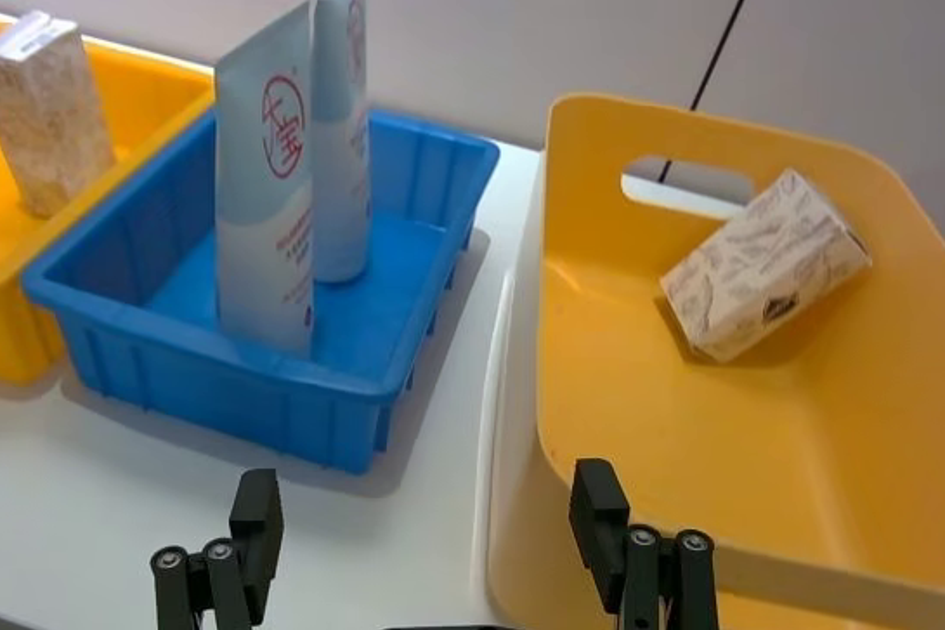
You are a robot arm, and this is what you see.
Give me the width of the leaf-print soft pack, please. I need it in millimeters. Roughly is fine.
68

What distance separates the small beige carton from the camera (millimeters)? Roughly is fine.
379

